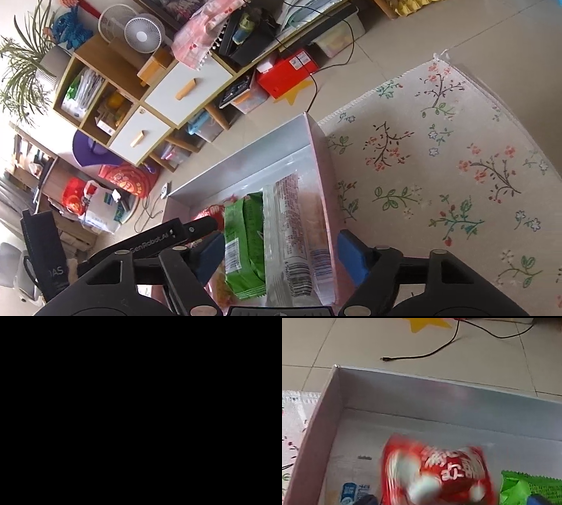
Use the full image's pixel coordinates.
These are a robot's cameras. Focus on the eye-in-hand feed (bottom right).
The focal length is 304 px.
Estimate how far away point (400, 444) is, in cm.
18.6
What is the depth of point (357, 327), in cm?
82.4
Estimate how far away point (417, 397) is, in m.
0.219
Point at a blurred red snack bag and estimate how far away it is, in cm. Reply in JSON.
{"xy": [436, 478], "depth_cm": 17.4}
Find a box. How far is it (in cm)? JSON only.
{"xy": [475, 406], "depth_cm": 22.7}
